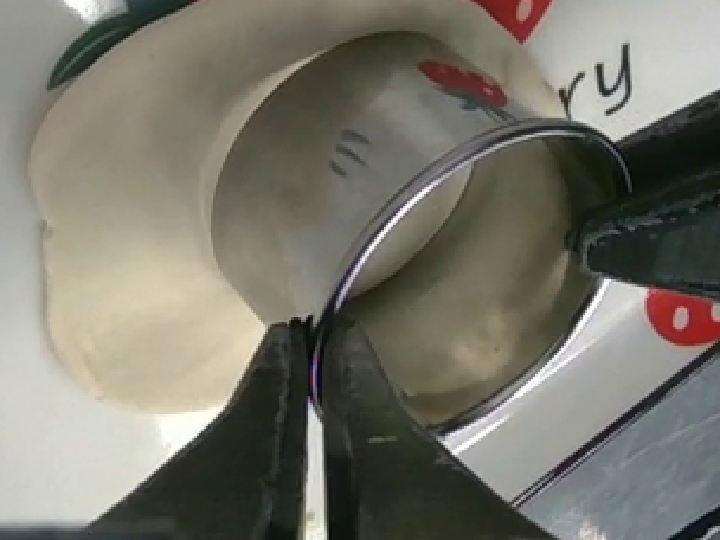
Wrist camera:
**Question:** Tell me which of the spot at (31, 20) and the spot at (169, 247) sits nearer to the lens. Reply in plain English.
**Answer:** I'd say the spot at (31, 20).

**Question:** Judging from the image, how far is the spot at (31, 20) from the spot at (169, 247)? Reply in plain English.
**Answer:** I get 0.046 m.

**Question:** Which is further into the scene, the spot at (704, 391) or the spot at (114, 493)? Reply in plain English.
**Answer:** Looks like the spot at (704, 391).

**Question:** Range to the spot at (171, 484)? Reply in plain English.
**Answer:** About 0.089 m.

**Question:** Given 0.07 m, is the spot at (524, 162) nearer the camera than that? Answer yes or no.
**Answer:** No

**Question:** I'd like the distance from the camera to the spot at (635, 214). Reply in plain English.
**Answer:** 0.152 m or so.

